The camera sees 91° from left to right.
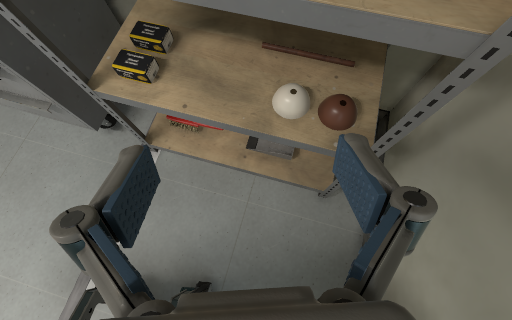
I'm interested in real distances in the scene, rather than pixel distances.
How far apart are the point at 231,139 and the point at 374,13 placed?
914 mm

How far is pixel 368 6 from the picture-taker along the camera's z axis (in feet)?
1.049

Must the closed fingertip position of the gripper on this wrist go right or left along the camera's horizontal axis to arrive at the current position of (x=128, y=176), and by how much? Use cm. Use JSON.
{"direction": "left", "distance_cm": 4.9}

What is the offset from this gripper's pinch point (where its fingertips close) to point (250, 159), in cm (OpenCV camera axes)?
(-2.0, -0.1, 101.8)

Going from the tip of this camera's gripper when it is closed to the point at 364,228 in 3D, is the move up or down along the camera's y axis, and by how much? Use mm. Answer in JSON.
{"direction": "down", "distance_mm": 31}

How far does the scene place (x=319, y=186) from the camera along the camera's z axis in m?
1.108

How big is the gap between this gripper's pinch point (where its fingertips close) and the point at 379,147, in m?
0.569

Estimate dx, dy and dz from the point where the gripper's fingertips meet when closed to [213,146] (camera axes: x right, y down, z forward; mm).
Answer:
(-193, -62, 1043)

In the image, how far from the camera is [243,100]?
2.520ft

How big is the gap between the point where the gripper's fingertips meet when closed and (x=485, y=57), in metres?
0.382

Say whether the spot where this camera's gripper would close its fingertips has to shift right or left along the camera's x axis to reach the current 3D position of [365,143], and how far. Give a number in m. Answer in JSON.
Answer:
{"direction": "right", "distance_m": 0.058}

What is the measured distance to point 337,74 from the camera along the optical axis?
0.795 m

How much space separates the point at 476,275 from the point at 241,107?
2.220ft

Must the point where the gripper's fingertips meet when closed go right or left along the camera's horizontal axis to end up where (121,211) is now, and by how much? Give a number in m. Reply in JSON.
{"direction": "left", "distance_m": 0.048}

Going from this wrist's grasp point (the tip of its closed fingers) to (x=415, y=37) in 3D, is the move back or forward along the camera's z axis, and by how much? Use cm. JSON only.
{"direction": "forward", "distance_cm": 19.6}

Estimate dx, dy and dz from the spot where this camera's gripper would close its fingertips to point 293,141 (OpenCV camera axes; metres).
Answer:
(0.113, -0.052, 0.588)

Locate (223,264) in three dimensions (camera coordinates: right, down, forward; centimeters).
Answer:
(-14.1, 45.4, 109.9)

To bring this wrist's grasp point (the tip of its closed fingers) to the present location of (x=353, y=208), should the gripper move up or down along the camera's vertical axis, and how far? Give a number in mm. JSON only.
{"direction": "down", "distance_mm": 24}

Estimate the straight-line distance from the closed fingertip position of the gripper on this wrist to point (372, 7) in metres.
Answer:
0.305

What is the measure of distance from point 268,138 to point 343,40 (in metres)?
0.428
